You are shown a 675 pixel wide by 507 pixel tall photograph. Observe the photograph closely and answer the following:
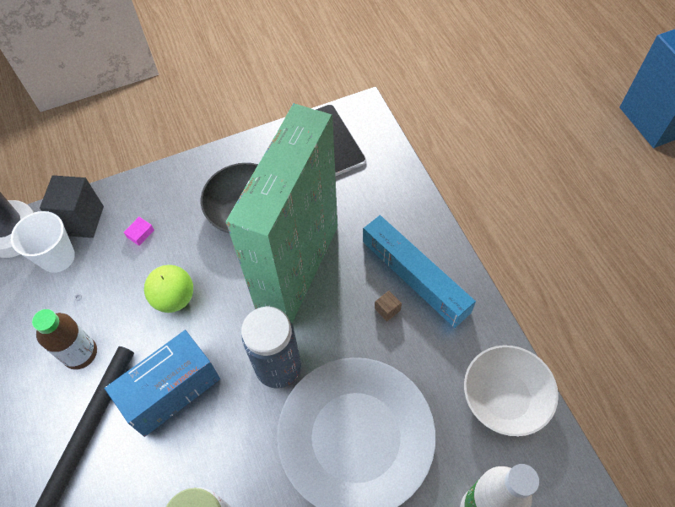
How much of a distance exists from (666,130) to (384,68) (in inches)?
39.70

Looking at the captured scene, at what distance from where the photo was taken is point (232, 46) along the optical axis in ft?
8.302

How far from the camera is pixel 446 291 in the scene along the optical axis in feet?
3.099

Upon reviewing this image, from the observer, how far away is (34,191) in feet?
7.285

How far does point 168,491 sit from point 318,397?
0.767 ft

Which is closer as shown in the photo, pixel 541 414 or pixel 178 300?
pixel 541 414

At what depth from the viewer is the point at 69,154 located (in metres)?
2.294

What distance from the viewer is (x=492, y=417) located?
2.920 ft

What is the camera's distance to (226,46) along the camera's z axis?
2.531m

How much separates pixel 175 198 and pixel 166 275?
0.193 m

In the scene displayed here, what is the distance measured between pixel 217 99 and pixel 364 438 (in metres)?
1.791

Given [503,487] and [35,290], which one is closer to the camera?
[503,487]

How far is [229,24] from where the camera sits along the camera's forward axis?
2587mm

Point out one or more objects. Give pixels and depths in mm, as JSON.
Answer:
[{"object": "bottle", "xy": [64, 339], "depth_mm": 871}, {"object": "box", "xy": [73, 204], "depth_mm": 986}]

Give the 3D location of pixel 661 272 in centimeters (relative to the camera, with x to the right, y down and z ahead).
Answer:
(100.9, 5.9, 201.2)

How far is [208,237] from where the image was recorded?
1050mm

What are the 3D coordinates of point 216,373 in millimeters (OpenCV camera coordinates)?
(-170, 168, 908)

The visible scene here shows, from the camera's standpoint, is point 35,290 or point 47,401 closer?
point 47,401
